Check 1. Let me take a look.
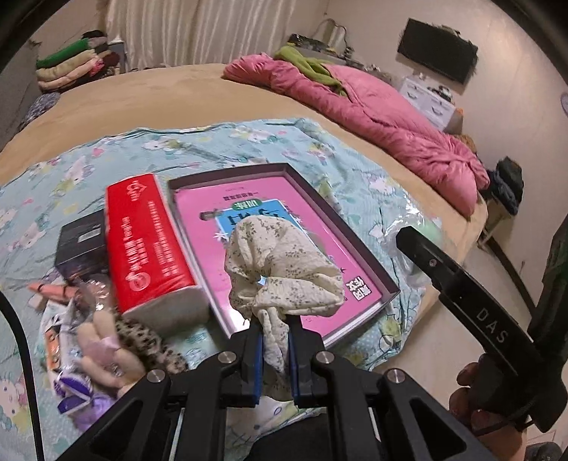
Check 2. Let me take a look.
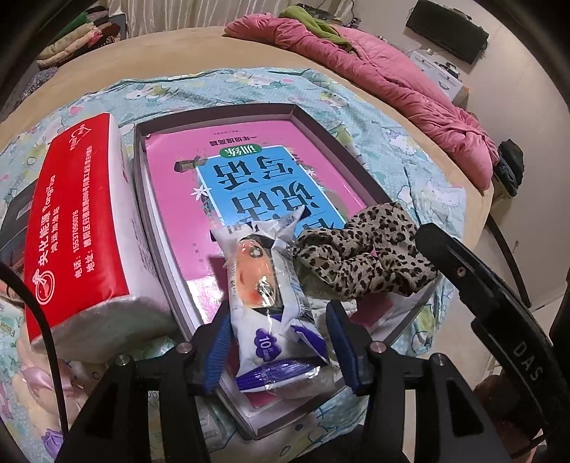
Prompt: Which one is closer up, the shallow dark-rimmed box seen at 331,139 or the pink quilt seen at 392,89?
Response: the shallow dark-rimmed box

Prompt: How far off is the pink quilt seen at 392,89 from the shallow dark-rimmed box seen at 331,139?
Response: roughly 50.0 centimeters

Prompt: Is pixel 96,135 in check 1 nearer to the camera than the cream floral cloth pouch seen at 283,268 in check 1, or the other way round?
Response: the cream floral cloth pouch seen at 283,268 in check 1

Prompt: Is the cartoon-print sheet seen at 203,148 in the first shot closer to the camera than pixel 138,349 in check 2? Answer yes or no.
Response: no

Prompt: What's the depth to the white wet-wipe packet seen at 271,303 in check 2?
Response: roughly 10.4 centimeters

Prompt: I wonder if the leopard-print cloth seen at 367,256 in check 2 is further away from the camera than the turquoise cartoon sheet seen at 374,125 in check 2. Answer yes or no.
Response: no

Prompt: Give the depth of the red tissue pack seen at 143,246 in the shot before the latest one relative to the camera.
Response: roughly 17.7 centimeters

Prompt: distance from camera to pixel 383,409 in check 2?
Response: roughly 4.5 centimeters

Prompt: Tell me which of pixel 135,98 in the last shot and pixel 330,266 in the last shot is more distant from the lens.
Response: pixel 135,98 in the last shot

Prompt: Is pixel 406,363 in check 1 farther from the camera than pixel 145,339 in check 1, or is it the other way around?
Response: pixel 406,363 in check 1

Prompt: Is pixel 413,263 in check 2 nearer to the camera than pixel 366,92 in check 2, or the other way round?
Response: pixel 413,263 in check 2

